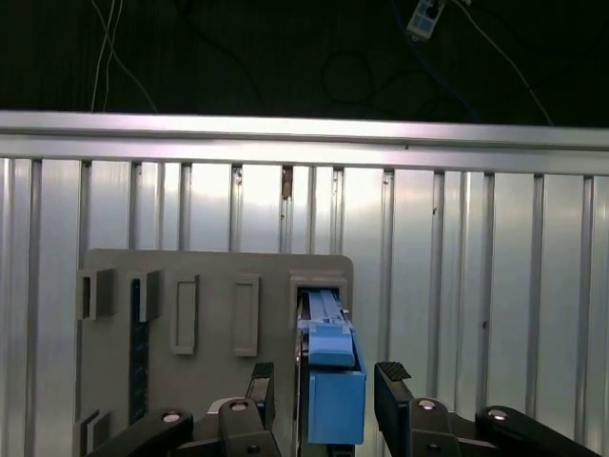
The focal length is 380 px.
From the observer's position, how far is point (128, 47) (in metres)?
1.109

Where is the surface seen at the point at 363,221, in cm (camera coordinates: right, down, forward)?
(4.8, -0.9, 29.4)

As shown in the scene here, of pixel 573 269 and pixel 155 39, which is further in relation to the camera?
pixel 155 39

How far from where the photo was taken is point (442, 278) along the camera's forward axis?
0.965 feet

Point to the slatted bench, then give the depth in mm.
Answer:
(495, 287), 294 mm

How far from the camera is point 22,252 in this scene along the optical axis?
29.4cm

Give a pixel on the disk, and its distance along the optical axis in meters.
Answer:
(333,405), 0.136 meters

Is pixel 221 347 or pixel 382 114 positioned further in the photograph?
pixel 382 114

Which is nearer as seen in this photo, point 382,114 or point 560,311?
point 560,311

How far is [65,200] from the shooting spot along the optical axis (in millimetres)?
294

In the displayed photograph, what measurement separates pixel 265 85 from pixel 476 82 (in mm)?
621

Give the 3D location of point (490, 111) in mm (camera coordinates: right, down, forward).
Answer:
(555, -356, 1105)

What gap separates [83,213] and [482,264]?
0.317 metres

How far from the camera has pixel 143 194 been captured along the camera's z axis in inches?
11.59

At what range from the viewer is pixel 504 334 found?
29.3 cm

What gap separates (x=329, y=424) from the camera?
0.446 feet

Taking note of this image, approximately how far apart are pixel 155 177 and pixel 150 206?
2.3cm

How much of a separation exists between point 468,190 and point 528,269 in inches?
3.06

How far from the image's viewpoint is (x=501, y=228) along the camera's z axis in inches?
11.56

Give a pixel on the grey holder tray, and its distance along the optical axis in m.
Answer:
(210,276), 0.285 m
